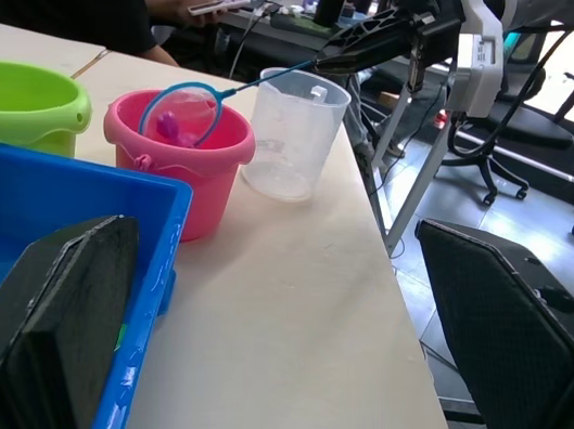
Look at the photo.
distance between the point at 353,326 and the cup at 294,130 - 180 millimeters
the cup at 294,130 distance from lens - 387 millimeters
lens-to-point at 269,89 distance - 373 millimeters
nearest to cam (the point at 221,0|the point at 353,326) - the point at 353,326
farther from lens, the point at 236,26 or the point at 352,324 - the point at 236,26
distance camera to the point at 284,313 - 301 millimeters
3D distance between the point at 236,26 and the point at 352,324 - 1060 millimeters
